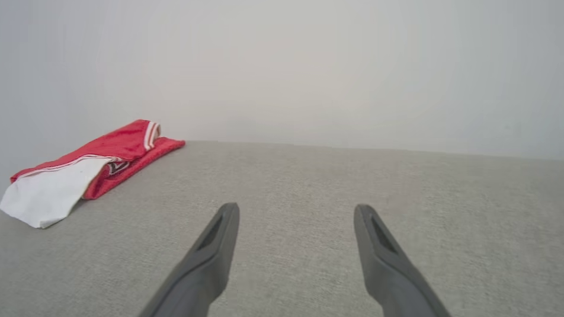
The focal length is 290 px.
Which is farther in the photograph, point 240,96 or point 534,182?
point 240,96

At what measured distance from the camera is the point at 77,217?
1.208 ft

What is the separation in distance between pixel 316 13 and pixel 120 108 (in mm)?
606

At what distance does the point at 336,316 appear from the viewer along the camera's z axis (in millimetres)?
196

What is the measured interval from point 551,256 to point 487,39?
36.3 centimetres

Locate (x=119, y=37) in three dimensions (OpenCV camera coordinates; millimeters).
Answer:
(-390, -289, 708)

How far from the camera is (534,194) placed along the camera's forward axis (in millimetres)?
265

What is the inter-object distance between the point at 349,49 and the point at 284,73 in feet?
0.452

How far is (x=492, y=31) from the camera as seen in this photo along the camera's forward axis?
42.7 cm

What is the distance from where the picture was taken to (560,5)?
38.0 cm

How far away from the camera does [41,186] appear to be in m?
0.397

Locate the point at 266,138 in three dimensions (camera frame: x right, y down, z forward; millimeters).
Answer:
(-37, -46, 680)

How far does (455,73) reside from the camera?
473 millimetres

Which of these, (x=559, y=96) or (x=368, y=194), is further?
(x=559, y=96)

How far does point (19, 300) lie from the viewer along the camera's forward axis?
0.268 m

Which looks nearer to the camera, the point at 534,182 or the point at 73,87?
the point at 534,182

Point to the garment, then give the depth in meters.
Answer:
[86, 170], 0.403 meters

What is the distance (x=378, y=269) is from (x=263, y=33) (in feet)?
1.851
